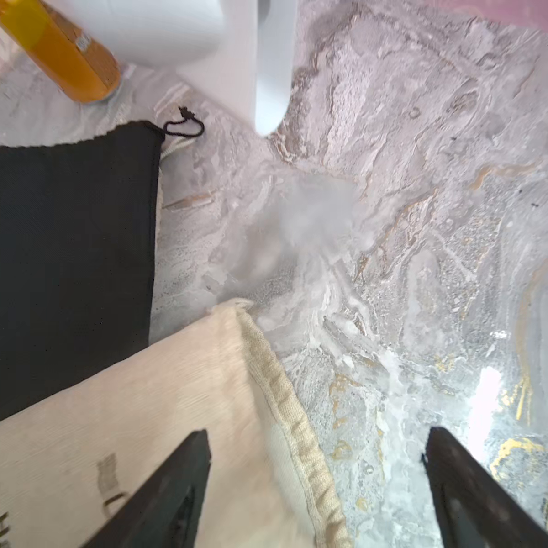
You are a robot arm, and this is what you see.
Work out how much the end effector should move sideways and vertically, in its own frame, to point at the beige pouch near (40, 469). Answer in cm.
Move the gripper 16.6 centimetres to the left and 9.4 centimetres down.
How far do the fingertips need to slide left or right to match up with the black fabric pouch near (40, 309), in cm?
Around 23.4 centimetres to the left.
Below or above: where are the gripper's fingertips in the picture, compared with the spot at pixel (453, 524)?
The gripper's fingertips appear above the spot at pixel (453, 524) in the picture.
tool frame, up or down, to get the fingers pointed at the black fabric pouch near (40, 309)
You'd move down.
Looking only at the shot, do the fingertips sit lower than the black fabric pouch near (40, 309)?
Yes.
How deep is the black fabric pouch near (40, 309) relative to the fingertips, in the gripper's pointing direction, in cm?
Approximately 15.4 centimetres.
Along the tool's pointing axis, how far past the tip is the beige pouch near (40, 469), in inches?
Estimated 2.0 inches.
